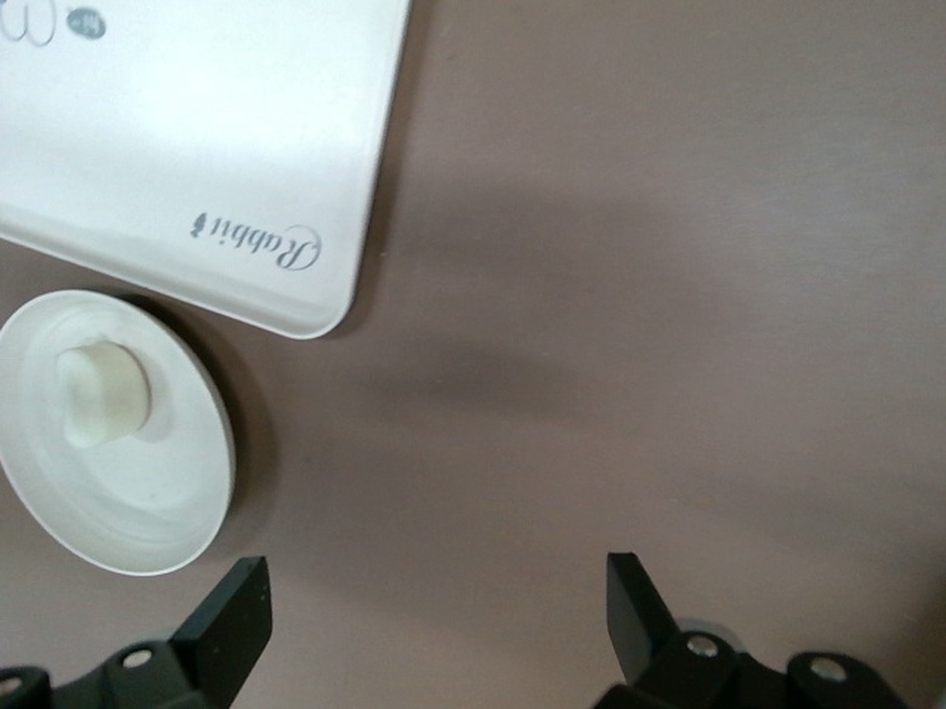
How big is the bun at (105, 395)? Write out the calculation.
Actual size ≈ 6.4 cm
Edges: (99, 341), (111, 441)
Size in the image = sqrt((111 - 99)^2 + (441 - 341)^2) = 101 px
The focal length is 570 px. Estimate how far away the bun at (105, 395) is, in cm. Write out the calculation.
Depth = focal length * actual size / size in the image = 570 * 6.4 / 101 = 36.1 cm
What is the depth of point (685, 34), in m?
0.253
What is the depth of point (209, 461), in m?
0.378
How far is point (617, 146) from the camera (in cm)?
27.1
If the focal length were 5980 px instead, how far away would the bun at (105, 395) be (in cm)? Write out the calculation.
Depth = focal length * actual size / size in the image = 5980 * 6.4 / 101 = 378.9 cm
